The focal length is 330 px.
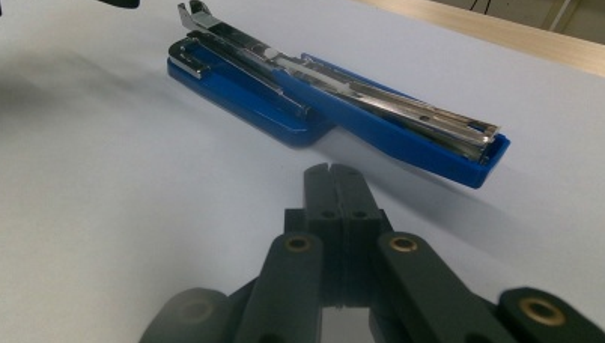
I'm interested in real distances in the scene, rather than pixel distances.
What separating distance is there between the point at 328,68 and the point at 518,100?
0.124 m

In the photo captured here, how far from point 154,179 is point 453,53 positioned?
0.725ft

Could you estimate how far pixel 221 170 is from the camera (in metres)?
0.168

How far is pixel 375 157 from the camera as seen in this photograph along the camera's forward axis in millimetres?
171

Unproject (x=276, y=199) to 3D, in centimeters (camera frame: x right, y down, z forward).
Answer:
(-1.2, 1.3, 15.5)

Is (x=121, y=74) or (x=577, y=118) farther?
(x=121, y=74)

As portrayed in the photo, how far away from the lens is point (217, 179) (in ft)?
0.539

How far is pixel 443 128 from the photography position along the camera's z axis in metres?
0.129

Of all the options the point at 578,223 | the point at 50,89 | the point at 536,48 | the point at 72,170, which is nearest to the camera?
the point at 578,223

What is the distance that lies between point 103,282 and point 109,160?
0.238 ft

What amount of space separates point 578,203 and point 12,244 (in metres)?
0.254

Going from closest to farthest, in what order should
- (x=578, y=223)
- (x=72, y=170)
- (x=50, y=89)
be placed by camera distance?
1. (x=578, y=223)
2. (x=72, y=170)
3. (x=50, y=89)

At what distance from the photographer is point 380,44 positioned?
0.251m

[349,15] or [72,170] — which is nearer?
[72,170]

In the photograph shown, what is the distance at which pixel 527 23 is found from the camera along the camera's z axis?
1139 mm

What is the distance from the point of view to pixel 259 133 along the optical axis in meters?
0.186

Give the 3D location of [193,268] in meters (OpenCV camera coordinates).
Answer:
(-0.044, 0.040, 0.133)

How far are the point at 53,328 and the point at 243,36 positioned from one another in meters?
0.170

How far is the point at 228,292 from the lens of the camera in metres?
0.123

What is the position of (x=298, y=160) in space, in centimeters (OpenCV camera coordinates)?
(-0.2, -0.6, 17.2)

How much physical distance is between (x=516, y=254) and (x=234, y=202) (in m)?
0.123

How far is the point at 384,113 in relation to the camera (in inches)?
5.62

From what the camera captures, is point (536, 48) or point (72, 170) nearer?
point (72, 170)
